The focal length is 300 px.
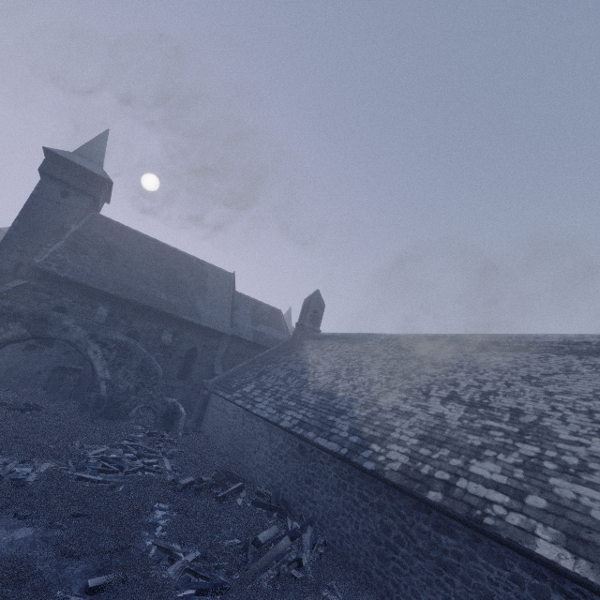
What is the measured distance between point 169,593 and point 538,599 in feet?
21.3

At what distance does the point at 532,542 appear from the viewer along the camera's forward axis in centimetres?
546

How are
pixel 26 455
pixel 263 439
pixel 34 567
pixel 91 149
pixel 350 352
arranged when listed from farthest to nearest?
pixel 91 149
pixel 350 352
pixel 263 439
pixel 26 455
pixel 34 567

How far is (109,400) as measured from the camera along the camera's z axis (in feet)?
52.6

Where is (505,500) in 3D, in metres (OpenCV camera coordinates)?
(4.37, 4.25, 6.37)

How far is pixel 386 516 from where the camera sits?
786 centimetres

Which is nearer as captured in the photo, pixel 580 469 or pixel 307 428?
pixel 580 469

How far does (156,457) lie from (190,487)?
3.08 m

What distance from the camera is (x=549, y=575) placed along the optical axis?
205 inches

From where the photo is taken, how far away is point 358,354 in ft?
56.3

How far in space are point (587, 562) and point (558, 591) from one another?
0.71 m

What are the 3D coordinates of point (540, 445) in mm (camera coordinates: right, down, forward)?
(5902, 3578, 7363)

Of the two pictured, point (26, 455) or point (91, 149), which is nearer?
point (26, 455)

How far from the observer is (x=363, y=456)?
9164mm

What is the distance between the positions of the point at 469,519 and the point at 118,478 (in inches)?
399

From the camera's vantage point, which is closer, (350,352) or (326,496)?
(326,496)

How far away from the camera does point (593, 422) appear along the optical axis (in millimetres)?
7535

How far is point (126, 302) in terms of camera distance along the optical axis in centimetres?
2088

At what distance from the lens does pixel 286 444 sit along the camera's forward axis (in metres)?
12.2

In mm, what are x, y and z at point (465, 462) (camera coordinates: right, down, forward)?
(4204, 4132, 7621)

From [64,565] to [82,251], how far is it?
66.6 ft

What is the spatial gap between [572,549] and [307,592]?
17.0ft

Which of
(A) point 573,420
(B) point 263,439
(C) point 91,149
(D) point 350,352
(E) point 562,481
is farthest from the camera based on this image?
(C) point 91,149
